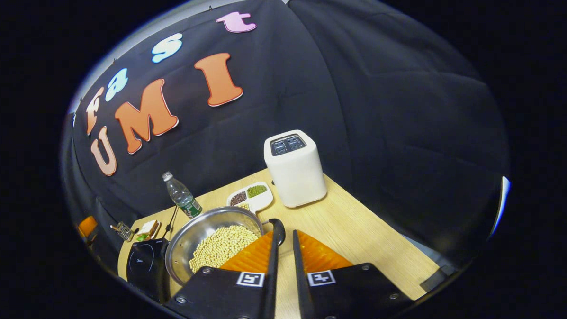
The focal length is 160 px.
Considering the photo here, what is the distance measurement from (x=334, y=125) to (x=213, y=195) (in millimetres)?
686

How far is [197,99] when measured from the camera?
1.763ft

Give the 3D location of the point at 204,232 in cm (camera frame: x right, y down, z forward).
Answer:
(-20.8, 21.3, 31.7)

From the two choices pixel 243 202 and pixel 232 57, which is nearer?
pixel 243 202

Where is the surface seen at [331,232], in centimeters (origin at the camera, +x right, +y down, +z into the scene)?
(9.7, 16.3, 25.9)

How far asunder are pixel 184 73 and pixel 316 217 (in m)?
0.792

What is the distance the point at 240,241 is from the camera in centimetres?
28.8

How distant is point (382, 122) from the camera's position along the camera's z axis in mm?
553

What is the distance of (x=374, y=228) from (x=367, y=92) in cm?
61.2

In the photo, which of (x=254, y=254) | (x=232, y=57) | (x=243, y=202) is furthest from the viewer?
(x=232, y=57)

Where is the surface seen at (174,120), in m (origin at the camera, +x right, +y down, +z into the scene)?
(-0.475, -0.202, 0.515)

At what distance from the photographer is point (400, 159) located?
1.777 ft

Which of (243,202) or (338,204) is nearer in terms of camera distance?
(338,204)

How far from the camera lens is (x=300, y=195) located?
339 millimetres

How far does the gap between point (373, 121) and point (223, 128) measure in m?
0.679

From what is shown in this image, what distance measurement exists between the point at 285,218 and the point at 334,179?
599 millimetres

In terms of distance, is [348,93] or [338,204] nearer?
[338,204]

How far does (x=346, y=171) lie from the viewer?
0.864 meters

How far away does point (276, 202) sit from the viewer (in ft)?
1.346

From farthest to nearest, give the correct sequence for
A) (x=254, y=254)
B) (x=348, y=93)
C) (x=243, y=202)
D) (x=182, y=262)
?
(x=348, y=93), (x=243, y=202), (x=182, y=262), (x=254, y=254)

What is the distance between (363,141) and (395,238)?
0.614 metres

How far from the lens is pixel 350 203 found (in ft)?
1.029

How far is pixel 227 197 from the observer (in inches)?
20.32
